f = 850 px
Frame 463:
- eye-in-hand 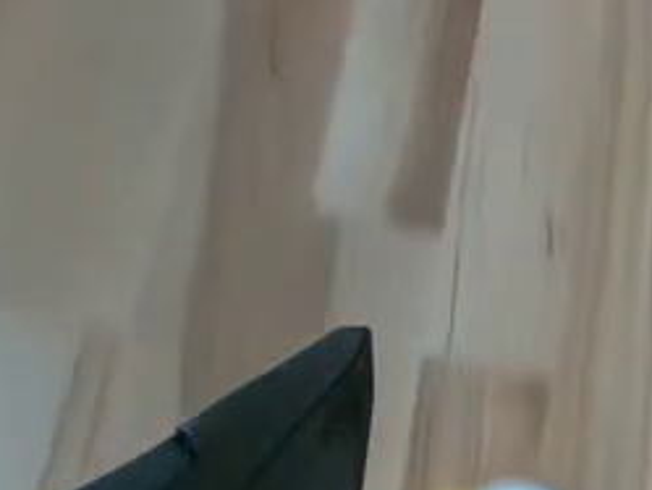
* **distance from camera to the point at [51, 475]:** 27.0 centimetres
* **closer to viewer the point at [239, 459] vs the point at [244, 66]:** The point at [239, 459]
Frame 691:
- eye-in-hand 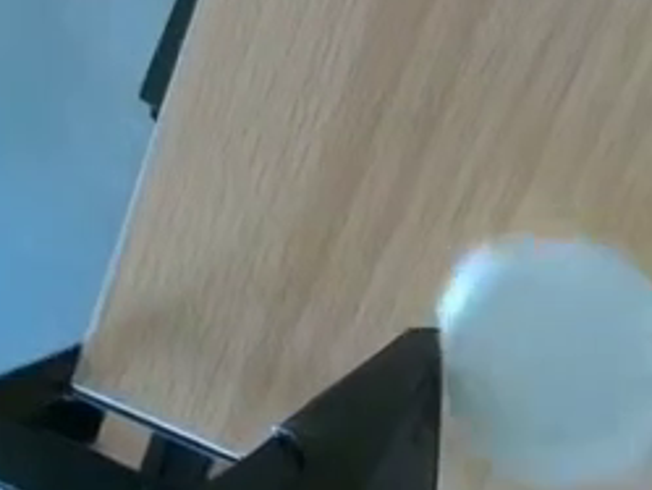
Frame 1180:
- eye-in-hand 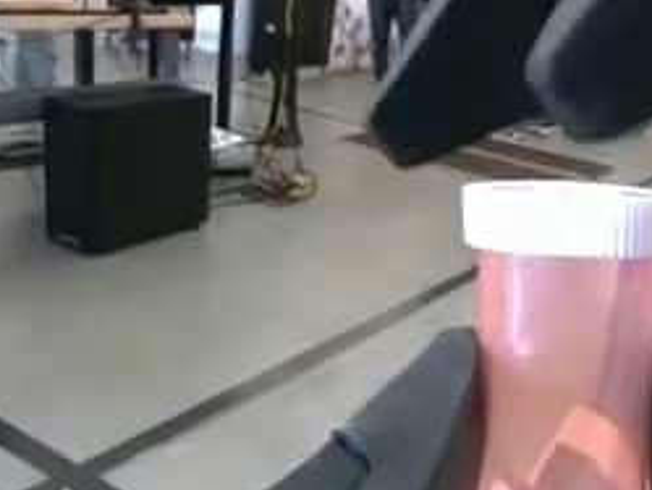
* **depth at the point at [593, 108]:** 11.6 centimetres
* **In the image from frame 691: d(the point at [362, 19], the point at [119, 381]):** 8.7 centimetres
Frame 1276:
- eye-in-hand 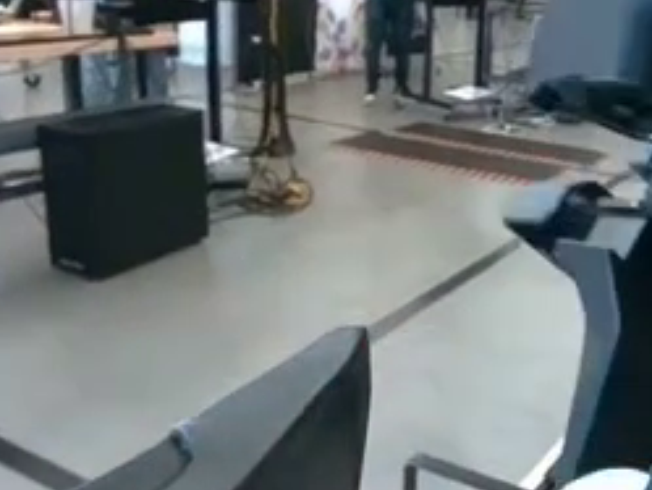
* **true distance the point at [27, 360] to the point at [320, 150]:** 273.8 centimetres
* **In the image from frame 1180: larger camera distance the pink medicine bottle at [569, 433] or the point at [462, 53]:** The point at [462, 53]
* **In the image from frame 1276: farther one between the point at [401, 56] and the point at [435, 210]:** The point at [401, 56]
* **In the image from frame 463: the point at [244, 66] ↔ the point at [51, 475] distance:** 14.1 centimetres
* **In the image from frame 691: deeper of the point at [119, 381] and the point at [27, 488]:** The point at [119, 381]
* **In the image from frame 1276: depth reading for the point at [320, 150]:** 523.9 centimetres
